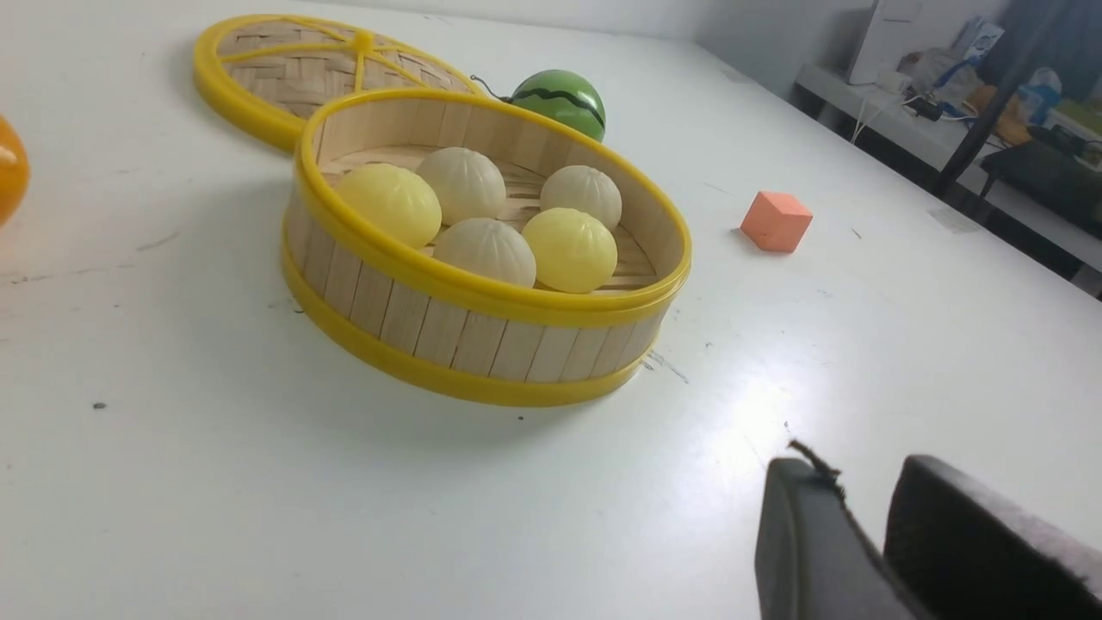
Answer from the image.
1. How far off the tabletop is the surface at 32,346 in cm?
0.0 cm.
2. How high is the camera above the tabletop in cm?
24.9 cm.
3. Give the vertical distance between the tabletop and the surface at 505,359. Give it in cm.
2.6 cm.
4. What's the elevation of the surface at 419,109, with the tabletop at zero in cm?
5.5 cm.
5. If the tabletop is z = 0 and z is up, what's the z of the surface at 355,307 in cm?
2.4 cm.
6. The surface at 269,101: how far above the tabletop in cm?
2.0 cm.
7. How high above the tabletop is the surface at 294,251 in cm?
2.0 cm.
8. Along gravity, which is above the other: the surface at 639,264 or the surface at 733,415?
The surface at 639,264.
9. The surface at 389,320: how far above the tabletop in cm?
2.9 cm.
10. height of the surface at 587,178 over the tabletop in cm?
6.5 cm.
